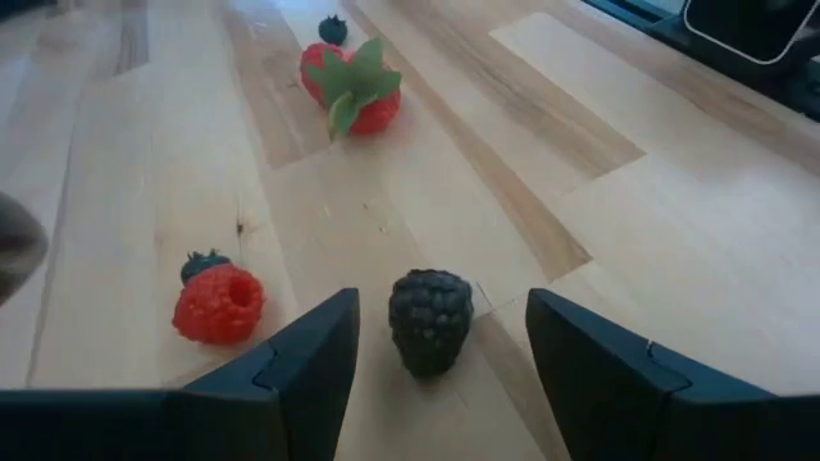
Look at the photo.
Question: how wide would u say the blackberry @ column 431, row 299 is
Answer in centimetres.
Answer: 2.1 centimetres.

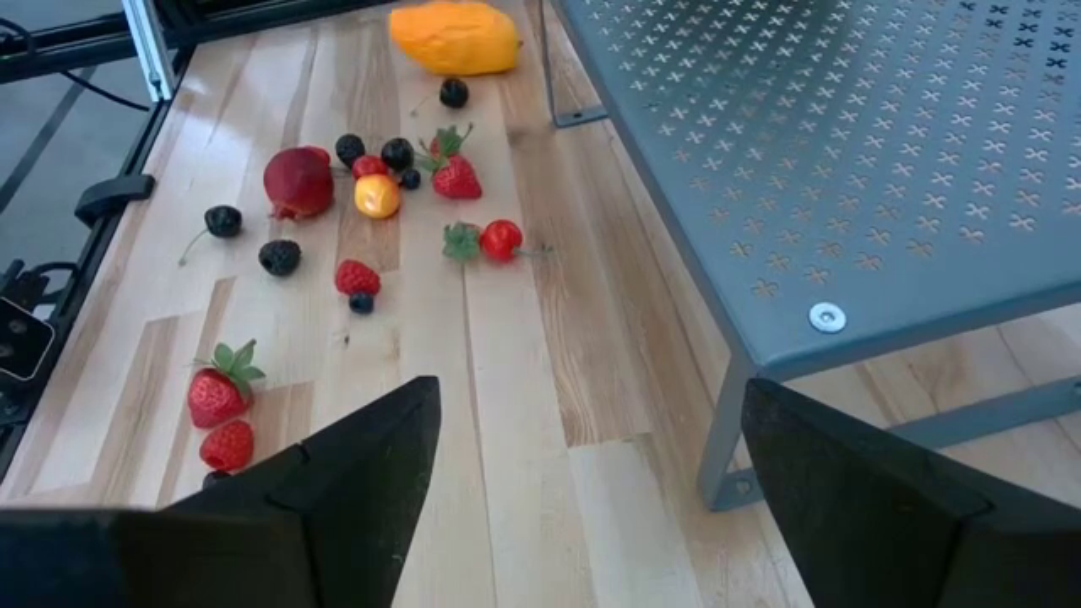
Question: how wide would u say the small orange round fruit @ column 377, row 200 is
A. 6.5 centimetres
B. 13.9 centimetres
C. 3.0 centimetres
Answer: C. 3.0 centimetres

